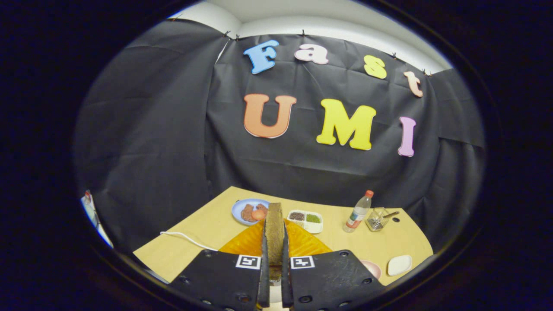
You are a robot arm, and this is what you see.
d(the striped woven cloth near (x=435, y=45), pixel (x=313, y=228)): not in view
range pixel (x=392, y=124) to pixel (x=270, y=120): 31.8 inches
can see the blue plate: true
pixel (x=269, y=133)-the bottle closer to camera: the bottle
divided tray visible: true
